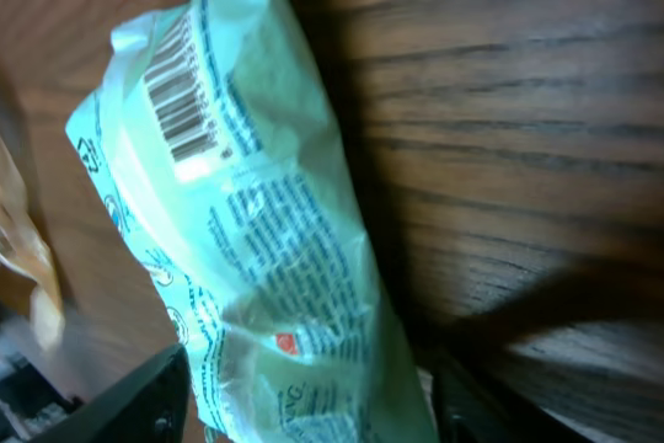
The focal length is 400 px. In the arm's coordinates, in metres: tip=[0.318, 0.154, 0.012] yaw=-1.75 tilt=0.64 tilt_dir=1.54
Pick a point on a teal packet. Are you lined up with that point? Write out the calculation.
Teal packet: pixel (204, 133)
Spot straight below the gripper: (307, 366)
Gap right in the image ≈ -0.016 m
Gap up in the image ≈ 0.056 m
Image right, in the arm's axes = (cos(yaw), sin(yaw)) = (cos(-1.75), sin(-1.75)) = (-0.178, -0.984)
Image up, in the arm's axes = (-sin(yaw), cos(yaw)) = (0.984, -0.178)
Move = gap right × image right + gap up × image up = -0.016 × (-0.178, -0.984) + 0.056 × (0.984, -0.178) = (0.058, 0.006) m
New position = tip + move = (0.318, 0.154) + (0.058, 0.006) = (0.376, 0.160) m
Distance to move = √(0.058² + 0.006²) = 0.058 m
Lined up (within 0.02 m)? 0.058 ≥ 0.02, so no
